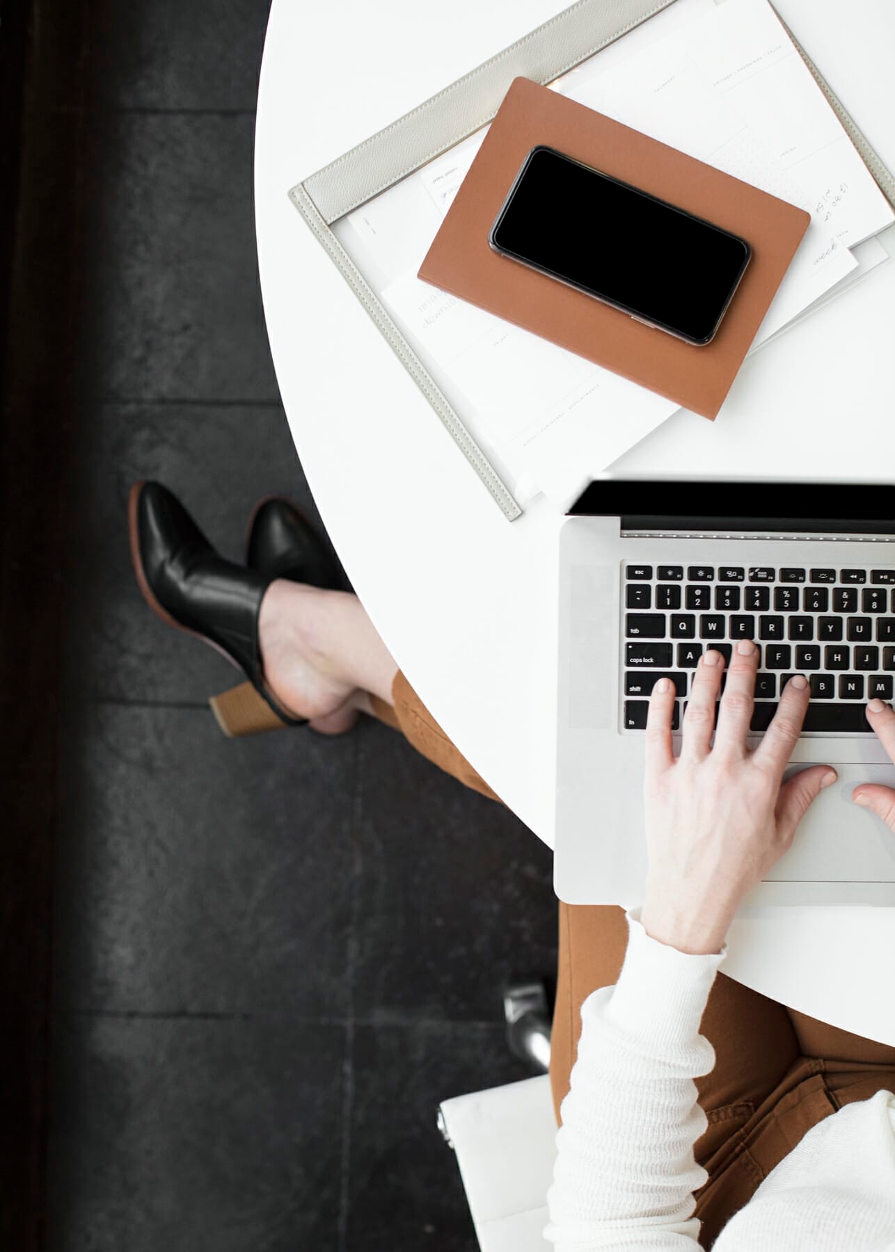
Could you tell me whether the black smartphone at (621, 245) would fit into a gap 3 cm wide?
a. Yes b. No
b
